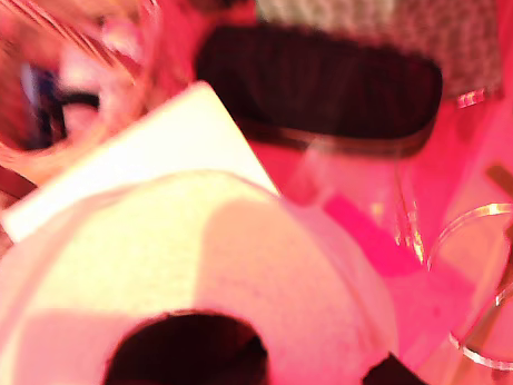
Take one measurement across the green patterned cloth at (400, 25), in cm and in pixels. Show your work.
Real size ≈ 19.2 cm
Edges: (292, 25), (496, 25)
Apparent size = 496 − 292 = 204 px
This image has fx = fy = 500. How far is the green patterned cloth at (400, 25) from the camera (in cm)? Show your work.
Distance from the camera = focal length × real size / apparent size = 500 × 19.2 / 204 = 47.1 cm
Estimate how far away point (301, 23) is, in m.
0.494
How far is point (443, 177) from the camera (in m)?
0.466
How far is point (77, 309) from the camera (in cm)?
10.2
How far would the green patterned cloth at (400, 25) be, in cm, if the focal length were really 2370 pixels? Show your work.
Distance from the camera = focal length × real size / apparent size = 2370 × 19.2 / 204 = 223.1 cm
